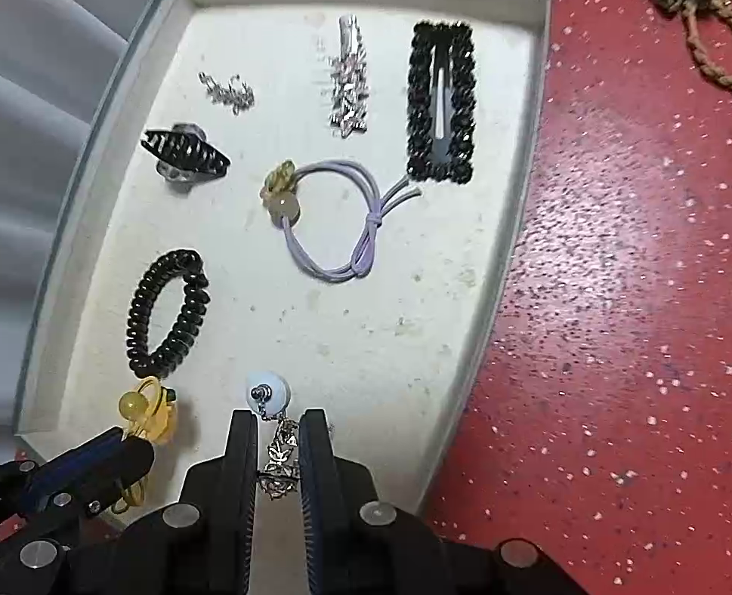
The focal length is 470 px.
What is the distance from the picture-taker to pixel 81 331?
0.733 feet

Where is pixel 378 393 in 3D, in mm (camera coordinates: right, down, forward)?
(5, 38, 182)

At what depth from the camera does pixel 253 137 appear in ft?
0.682

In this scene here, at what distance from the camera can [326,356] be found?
0.615 feet

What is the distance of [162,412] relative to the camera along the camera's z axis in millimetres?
167

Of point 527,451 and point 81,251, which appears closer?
point 527,451

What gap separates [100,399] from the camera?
8.45 inches

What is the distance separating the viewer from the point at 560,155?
17.9 cm

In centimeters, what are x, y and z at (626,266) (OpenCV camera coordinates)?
(10.8, -1.3, 16.7)

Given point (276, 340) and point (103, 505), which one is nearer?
point (103, 505)

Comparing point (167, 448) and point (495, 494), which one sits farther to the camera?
point (167, 448)

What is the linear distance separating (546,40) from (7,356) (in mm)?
546

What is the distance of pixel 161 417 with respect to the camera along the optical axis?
0.167 meters

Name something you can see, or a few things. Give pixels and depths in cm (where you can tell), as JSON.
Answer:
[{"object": "black spiral hair tie", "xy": [169, 312]}, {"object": "red table", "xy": [664, 361], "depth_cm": 15.9}, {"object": "shallow grey tray", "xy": [504, 240]}, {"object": "yellow beaded hair tie", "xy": [146, 410]}, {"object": "black snap clip", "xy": [441, 99], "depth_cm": 18.3}, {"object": "pale blue stud", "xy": [270, 393]}]

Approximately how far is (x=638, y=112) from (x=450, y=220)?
0.350ft

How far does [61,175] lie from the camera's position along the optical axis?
1.191ft

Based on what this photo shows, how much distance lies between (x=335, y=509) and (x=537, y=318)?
0.402 feet

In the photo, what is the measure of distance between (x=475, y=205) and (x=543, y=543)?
0.459ft
